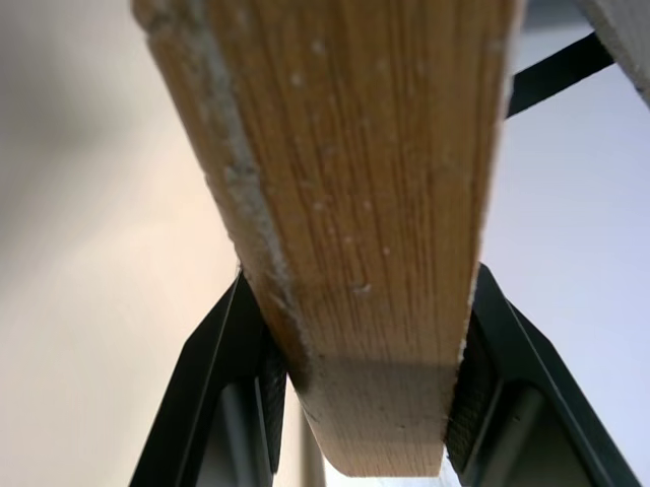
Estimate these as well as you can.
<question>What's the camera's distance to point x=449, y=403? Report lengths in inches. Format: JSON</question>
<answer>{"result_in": 2.7}</answer>
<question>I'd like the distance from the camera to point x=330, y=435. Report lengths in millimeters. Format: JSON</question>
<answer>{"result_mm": 87}</answer>
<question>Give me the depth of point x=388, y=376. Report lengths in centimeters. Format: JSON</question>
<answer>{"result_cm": 6.6}</answer>
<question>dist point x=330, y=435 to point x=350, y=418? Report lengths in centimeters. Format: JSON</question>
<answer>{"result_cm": 1.3}</answer>
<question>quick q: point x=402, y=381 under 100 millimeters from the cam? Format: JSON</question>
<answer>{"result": true}</answer>
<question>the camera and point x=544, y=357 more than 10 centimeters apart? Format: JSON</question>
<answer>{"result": false}</answer>
